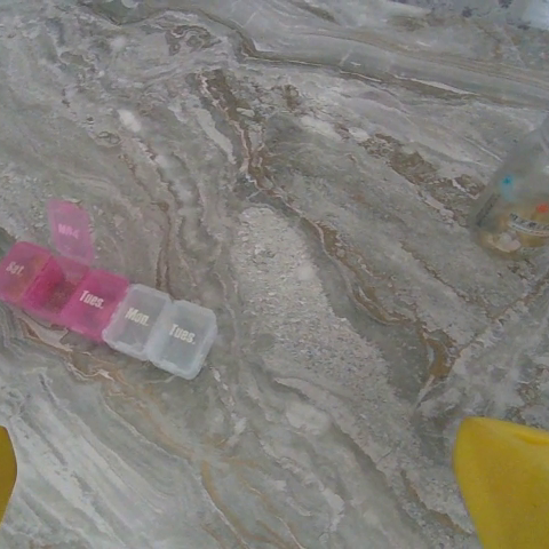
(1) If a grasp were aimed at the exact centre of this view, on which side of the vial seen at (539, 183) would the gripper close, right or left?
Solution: left
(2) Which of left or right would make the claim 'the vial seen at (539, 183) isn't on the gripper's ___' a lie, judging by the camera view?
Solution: right
